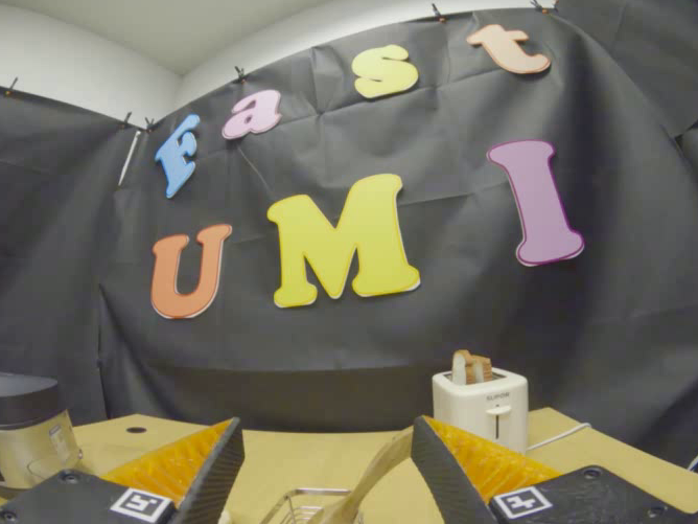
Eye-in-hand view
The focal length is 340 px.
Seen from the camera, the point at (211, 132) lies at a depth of 1068 millimetres.
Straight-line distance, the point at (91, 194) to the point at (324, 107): 953 millimetres.
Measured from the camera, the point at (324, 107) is 896 millimetres away.
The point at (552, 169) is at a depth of 637 millimetres.
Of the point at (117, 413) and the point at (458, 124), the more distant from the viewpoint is the point at (117, 413).
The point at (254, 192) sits 917 millimetres from the camera.
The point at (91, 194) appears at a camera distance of 1042 millimetres.
